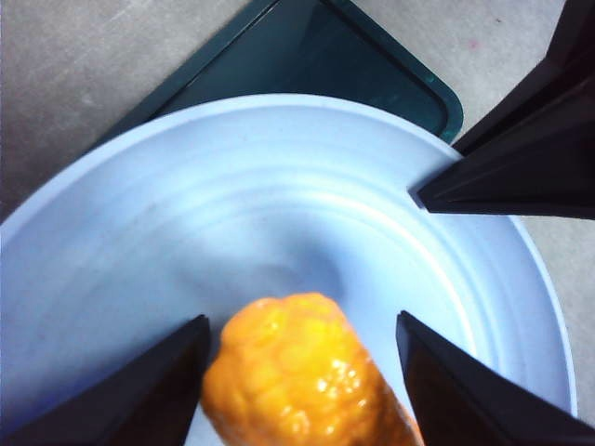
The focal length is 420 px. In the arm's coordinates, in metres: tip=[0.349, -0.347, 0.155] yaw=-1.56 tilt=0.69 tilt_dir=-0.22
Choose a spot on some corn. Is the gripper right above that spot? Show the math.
Corn: at (297, 373)
Spot straight below the gripper: (307, 324)
Offset right in the picture ≈ -0.008 m
Offset up in the picture ≈ -0.013 m
Picture right, in the arm's axes = (cos(yaw), sin(yaw)) = (cos(-1.56), sin(-1.56)) = (0.011, -1.000)
Picture up, in the arm's axes = (-sin(yaw), cos(yaw)) = (1.000, 0.011)
Move = offset right * picture right + offset up * picture up = -0.008 * (0.011, -1.000) + (-0.013) * (1.000, 0.011) = (-0.013, 0.008) m
New position = tip + move = (0.349, -0.347) + (-0.013, 0.008) = (0.336, -0.339) m
Length of the move = sqrt((-0.013)^2 + 0.008^2) = 0.015 m
Lined up (within 0.02 m)? 0.015 < 0.02, so yes
